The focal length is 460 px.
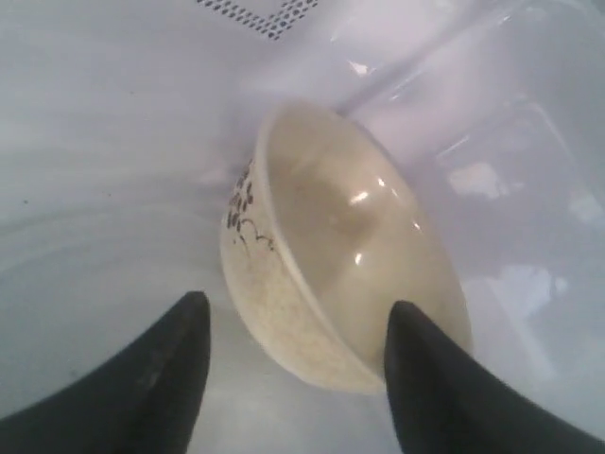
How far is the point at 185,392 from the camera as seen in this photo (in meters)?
0.096

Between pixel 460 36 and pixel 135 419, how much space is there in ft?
0.737

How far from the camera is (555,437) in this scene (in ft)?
0.213

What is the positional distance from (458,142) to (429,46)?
55 mm

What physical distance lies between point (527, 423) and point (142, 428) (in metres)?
0.057

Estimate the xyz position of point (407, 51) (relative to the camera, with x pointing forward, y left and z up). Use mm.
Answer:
(233, -53, 78)

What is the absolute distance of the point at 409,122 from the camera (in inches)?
10.13

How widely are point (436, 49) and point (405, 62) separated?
0.016 m

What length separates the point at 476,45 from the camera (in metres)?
0.232

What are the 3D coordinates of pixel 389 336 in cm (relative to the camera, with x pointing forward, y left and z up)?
(11.5, -2.2, -3.1)

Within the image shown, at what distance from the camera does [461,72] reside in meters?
0.239

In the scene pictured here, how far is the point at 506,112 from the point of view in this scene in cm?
24.5

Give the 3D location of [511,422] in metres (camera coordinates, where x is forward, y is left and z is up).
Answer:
(0.069, -0.031, -0.031)

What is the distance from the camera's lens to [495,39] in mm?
229

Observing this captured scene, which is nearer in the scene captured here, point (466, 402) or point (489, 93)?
point (466, 402)

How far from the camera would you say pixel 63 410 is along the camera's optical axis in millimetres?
67

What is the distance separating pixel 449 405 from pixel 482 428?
12 mm

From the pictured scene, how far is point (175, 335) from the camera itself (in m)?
0.092

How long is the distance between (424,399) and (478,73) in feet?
0.634

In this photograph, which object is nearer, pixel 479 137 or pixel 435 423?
pixel 435 423

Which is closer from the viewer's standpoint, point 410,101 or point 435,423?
point 435,423
